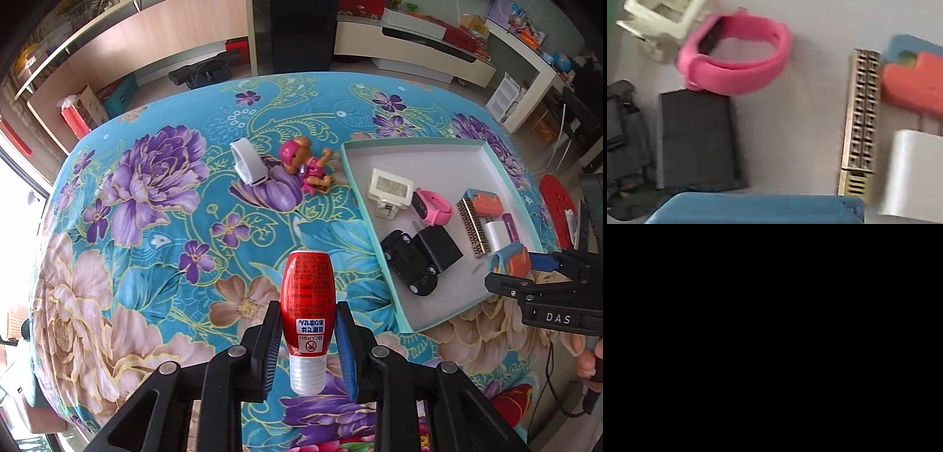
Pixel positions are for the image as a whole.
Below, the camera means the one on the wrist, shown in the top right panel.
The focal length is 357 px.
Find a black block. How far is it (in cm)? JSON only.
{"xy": [697, 140], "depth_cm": 16.9}
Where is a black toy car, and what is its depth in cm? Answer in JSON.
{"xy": [618, 149], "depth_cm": 17.9}
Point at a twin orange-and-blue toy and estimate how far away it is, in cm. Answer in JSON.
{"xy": [941, 88], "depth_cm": 16.8}
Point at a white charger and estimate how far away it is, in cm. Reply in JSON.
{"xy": [924, 178], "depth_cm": 15.4}
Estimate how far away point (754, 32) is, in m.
0.20
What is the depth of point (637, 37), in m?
0.20
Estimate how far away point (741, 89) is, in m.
0.17
